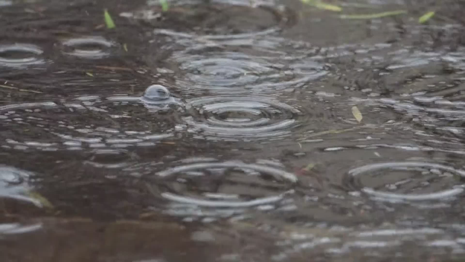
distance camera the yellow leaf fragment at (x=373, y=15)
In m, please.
0.716 m
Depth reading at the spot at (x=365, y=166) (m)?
0.495 m
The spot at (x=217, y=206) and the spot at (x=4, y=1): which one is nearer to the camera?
the spot at (x=217, y=206)
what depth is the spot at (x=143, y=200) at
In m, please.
0.465 m
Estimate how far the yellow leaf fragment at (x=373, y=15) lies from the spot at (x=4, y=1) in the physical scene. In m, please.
0.270 m
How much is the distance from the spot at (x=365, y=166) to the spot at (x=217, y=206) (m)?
0.082 m
